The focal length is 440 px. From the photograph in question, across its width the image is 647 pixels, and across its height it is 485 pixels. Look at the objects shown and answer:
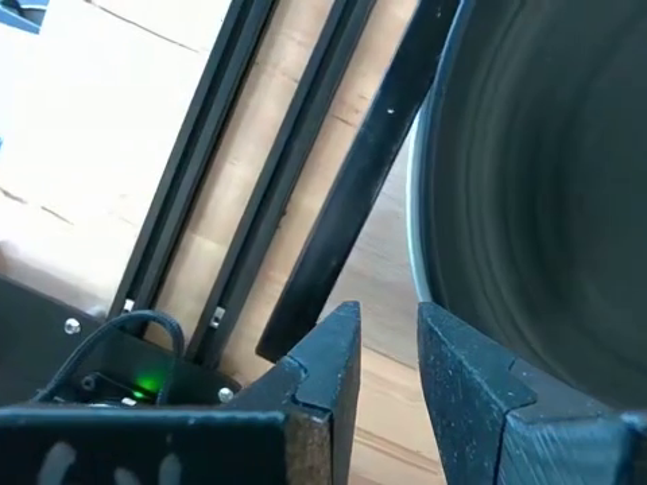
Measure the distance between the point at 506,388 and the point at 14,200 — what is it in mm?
339

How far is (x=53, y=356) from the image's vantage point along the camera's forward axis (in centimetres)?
28.9

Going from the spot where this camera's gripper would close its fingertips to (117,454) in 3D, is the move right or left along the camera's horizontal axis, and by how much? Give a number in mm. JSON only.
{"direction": "left", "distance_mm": 35}

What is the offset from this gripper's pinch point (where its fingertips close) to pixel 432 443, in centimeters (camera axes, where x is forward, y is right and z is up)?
(18.8, 5.7, -12.0)

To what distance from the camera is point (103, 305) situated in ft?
1.003

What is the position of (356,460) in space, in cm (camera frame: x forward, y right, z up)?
(30.3, 2.3, -15.3)

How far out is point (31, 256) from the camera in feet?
1.006

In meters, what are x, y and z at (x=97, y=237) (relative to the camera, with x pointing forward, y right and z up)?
(0.301, -0.150, 0.003)

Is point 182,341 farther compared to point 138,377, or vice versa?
point 138,377

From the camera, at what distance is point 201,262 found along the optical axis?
0.296m

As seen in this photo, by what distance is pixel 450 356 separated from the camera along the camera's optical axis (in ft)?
0.251

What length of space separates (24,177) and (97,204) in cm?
5.2

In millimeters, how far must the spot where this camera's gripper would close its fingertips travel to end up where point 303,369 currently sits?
44

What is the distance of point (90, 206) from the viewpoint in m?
0.299

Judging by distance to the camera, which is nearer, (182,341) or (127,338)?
(182,341)

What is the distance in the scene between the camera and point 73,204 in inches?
11.81

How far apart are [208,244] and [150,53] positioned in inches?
4.96

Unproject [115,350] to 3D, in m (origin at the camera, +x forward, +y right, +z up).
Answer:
(0.287, -0.133, -0.069)

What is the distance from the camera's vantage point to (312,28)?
0.271 meters

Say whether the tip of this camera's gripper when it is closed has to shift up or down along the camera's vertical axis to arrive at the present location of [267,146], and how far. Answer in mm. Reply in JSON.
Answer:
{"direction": "up", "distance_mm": 82}

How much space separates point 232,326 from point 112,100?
0.543 feet

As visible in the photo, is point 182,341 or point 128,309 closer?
point 182,341

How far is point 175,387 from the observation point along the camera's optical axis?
0.283m

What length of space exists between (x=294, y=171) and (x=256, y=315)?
10.0 centimetres

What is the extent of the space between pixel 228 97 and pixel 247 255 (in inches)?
3.94
